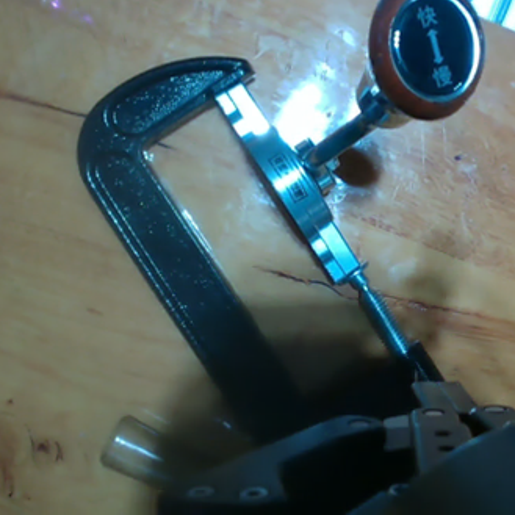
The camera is 504 millimeters above the tabletop.
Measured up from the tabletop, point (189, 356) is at 0 millimeters.
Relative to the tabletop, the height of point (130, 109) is 23 millimeters.
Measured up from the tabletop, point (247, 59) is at 0 millimeters.
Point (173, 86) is 23 millimeters above the tabletop.
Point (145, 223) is 19 millimeters above the tabletop.
